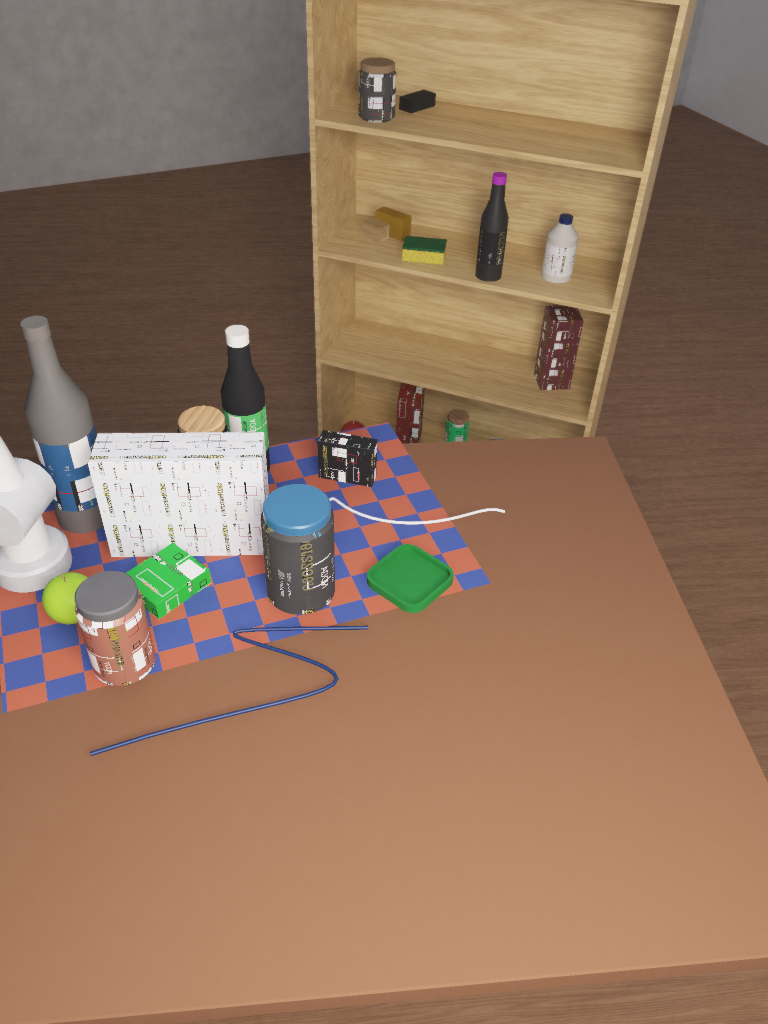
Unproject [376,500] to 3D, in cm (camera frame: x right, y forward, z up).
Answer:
(-1.1, 125.1, 1.7)

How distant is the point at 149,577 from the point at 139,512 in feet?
0.274

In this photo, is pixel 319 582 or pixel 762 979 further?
pixel 762 979

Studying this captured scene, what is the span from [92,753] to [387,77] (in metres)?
1.485

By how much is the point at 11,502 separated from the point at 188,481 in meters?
0.203

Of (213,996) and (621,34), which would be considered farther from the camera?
(621,34)

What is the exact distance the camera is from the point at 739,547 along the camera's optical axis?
2232 mm

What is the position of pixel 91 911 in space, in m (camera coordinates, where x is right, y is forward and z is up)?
(-0.272, 0.809, -0.371)

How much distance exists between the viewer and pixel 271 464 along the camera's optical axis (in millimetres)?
1306

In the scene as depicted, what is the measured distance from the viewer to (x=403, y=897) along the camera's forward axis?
32.56 inches

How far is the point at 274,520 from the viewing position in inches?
39.10

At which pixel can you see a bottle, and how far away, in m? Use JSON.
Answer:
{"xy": [61, 431], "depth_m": 1.071}

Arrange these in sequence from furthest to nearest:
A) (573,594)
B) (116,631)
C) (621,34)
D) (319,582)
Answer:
(621,34) → (573,594) → (319,582) → (116,631)

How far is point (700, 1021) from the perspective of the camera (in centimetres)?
140.2

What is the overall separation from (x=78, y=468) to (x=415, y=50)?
4.432 feet

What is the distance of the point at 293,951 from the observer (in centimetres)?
78.8

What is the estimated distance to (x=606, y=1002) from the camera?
4.655 feet

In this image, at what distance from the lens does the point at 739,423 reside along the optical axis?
103.95 inches
